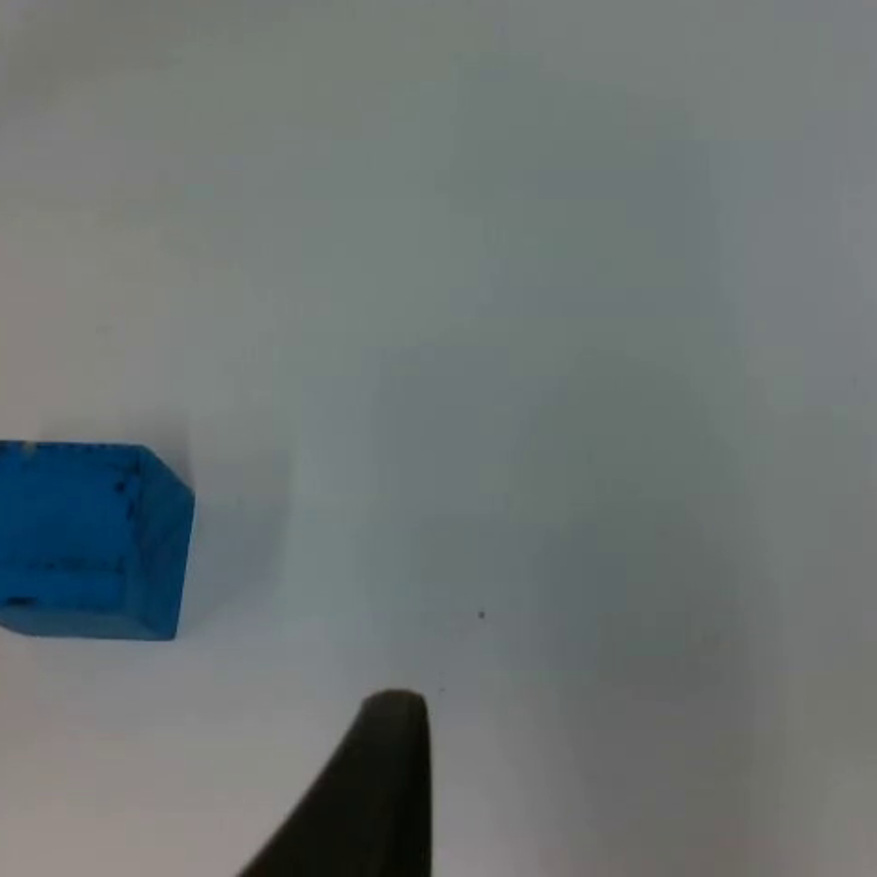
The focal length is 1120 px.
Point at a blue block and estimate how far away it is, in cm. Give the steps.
Position in the image: (76, 527)
Endpoints: (60, 635), (87, 445)
Apparent size = √((87 - 60)² + (635 - 445)²) = 192 px
Physical size ≈ 6.0 cm
Depth = focal length · physical size / apparent size = 1120 · 6.0 / 192 = 35.0 cm
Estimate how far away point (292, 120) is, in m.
0.429
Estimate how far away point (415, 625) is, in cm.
36.0
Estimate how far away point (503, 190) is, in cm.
41.5
